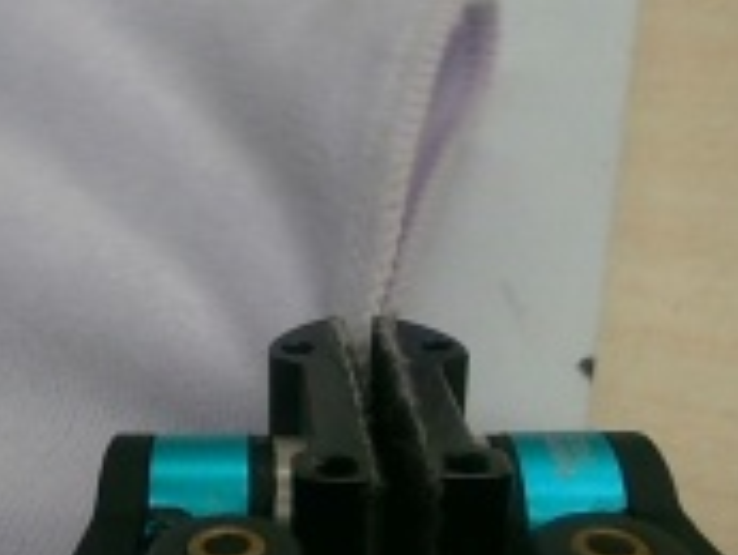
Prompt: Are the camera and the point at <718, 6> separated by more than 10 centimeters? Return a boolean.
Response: True

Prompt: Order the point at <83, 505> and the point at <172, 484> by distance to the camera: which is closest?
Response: The point at <83, 505> and the point at <172, 484> differ in depth, and the closer of them is the point at <172, 484>.

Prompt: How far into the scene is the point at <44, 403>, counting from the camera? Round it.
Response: Relative to the camera, the point at <44, 403> sits at a depth of 13 centimeters.

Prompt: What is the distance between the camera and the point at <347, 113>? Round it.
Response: From where the picture was taken, the point at <347, 113> is about 16 centimeters away.

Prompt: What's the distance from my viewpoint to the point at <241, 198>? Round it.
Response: The point at <241, 198> appears at a camera distance of 15 centimeters.

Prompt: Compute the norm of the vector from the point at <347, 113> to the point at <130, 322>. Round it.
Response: A straight line from the point at <347, 113> to the point at <130, 322> would be 5 centimeters long.

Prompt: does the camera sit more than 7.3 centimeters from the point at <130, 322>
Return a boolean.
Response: True

